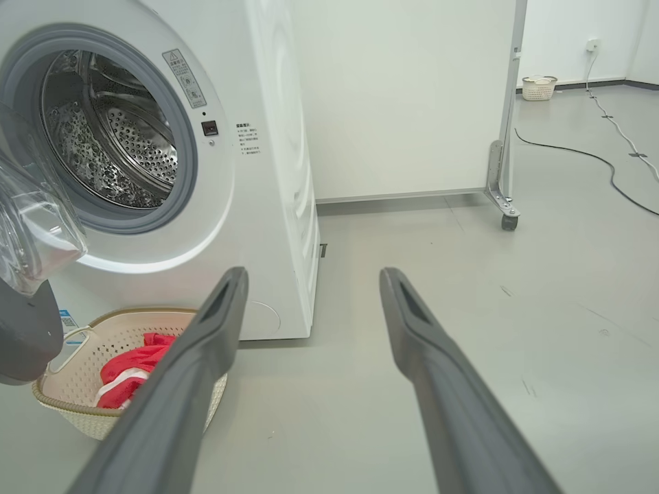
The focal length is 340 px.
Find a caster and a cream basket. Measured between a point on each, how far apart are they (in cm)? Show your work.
Caster: pixel (509, 220), depth ~ 90.2 cm
Cream basket: pixel (67, 386), depth ~ 53.9 cm
Difference across the image ~ 99.9 cm
Depth difference = 90.2 - 53.9 = 36.3 cm
Total distance = sqrt(difference across the image**2 + depth difference**2) = sqrt(99.9**2 + 36.3**2) = 106.3 cm
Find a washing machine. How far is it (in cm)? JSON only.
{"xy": [146, 74], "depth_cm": 42.8}
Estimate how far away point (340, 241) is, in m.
0.996
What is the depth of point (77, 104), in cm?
68.9
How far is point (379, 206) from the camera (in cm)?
115.7
